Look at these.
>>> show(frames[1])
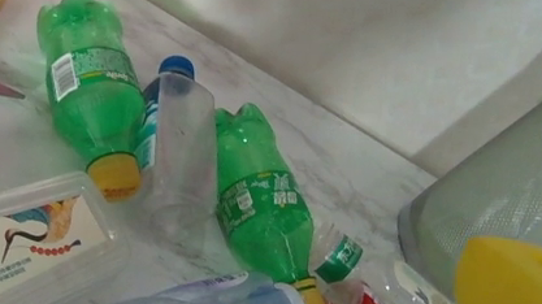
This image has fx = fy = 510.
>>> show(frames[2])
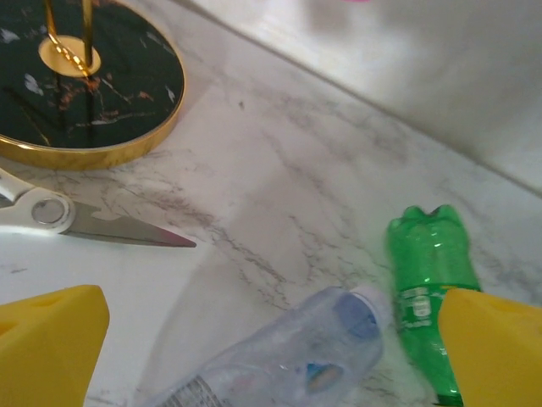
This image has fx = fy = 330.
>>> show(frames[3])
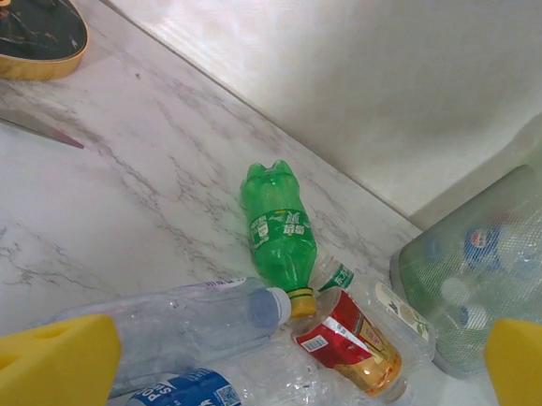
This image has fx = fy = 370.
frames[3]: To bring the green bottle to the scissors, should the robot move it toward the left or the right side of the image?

left

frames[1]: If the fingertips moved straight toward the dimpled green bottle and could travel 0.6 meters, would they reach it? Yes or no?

yes

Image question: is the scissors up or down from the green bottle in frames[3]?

up

